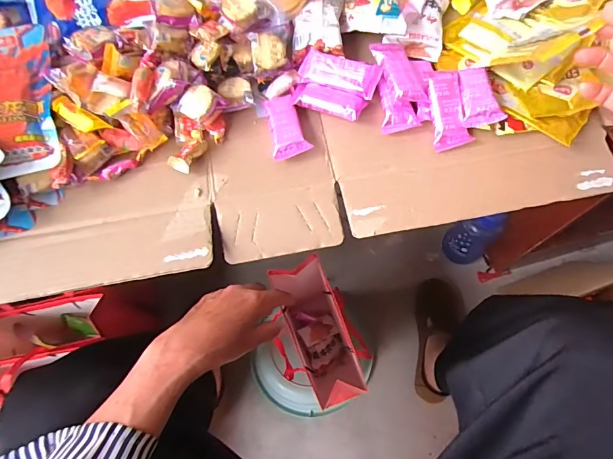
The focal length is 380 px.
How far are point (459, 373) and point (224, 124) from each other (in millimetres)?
435

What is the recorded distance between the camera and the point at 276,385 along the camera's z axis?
754mm

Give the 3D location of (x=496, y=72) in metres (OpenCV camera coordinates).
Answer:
(0.235, -0.194, 0.460)

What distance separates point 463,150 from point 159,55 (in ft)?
1.277

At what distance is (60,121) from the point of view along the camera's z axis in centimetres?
45.5

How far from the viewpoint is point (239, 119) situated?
1.563ft

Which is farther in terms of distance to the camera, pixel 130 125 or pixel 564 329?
pixel 130 125

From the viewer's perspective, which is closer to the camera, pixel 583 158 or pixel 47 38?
pixel 583 158

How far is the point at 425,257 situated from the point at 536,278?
241mm

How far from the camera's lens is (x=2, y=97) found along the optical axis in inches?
17.81

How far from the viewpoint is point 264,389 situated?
30.30 inches

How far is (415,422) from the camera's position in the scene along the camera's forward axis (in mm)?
759

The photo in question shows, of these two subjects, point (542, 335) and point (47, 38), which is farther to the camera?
point (47, 38)

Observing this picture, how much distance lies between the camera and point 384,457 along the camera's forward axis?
74.1 centimetres

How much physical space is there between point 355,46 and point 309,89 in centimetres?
9.8

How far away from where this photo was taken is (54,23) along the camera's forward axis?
0.502m

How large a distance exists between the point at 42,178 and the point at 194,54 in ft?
0.751

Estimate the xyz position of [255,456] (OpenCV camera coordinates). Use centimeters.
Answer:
(-9.7, 43.7, 74.6)

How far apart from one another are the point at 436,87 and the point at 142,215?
36.5 cm

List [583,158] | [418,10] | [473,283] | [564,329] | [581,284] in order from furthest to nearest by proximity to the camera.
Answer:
[473,283]
[581,284]
[418,10]
[583,158]
[564,329]

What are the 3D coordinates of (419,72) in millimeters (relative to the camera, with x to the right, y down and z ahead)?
(134, -186, 446)

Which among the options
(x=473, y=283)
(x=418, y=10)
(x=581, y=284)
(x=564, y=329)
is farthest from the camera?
(x=473, y=283)

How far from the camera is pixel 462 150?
441 millimetres
